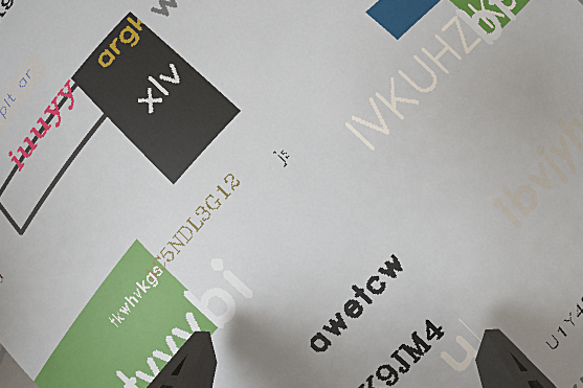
> how far left or right do the fingers have to go to be in line with the surface at (x=164, y=101)
Answer in centimetres. Number only. Count left as positive.
4.8
> Teleop check — nudging the hand 4.3 centimeters forward, would it still be short of the sheet of paper at (x=323, y=215)? (Y/N)
N
> Sideways adjustment for the surface at (x=65, y=62), in centimetres? Number only. Use signs: + is left.
8.2
> Is the surface at (x=59, y=287) right of the gripper or left of it?
left
> From the fingertips, how far forward (along the gripper axis) is the surface at (x=164, y=101), in centimetres? Number only.
3.6
> Relative to the gripper, how far over to the left or right is the sheet of paper at (x=323, y=215), in centimetres? Number only. Positive means left.
0.6
> If I'm looking through this camera, how far away is the surface at (x=59, y=287), in centimetres? Number only.
10.2
